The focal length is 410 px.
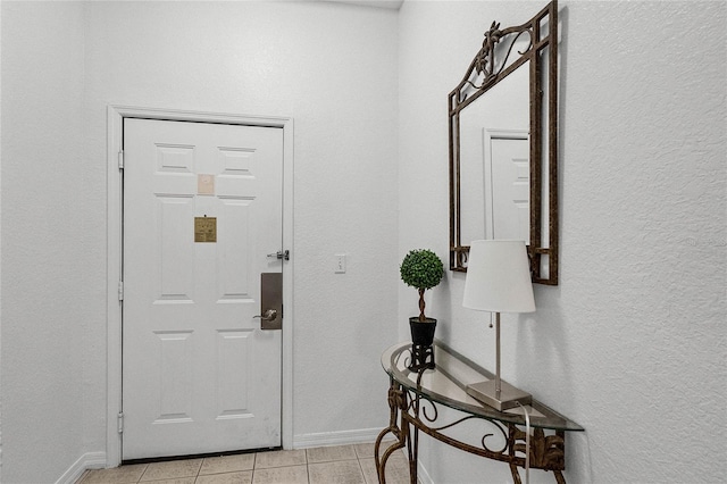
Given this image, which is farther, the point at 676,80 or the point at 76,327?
the point at 76,327

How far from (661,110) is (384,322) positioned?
2016 mm

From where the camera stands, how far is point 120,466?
7.60 feet

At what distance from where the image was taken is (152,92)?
7.73ft

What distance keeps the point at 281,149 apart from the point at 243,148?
0.22 m

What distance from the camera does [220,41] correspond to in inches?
96.0

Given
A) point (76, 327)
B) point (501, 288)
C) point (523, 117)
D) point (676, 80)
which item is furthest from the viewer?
point (76, 327)

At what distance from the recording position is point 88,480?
2189 mm

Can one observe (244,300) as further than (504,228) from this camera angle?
Yes

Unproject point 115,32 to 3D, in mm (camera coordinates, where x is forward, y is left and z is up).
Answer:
(2332, 1411, 1191)

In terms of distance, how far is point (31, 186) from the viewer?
1.86m

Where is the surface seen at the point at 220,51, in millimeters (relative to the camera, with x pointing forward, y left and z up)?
(2434, 846, 1128)

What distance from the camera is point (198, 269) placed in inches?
94.7

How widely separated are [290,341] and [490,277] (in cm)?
167

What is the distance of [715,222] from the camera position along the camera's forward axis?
72 centimetres

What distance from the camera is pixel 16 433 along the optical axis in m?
1.76

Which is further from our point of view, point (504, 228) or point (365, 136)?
point (365, 136)

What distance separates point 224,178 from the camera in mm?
2428

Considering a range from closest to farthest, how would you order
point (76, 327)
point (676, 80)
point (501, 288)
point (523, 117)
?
1. point (676, 80)
2. point (501, 288)
3. point (523, 117)
4. point (76, 327)

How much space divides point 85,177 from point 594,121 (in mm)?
2471

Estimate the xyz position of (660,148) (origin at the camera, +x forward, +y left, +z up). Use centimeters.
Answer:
(82, -60, 19)

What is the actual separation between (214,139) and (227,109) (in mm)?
193

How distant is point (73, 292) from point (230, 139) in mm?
1195
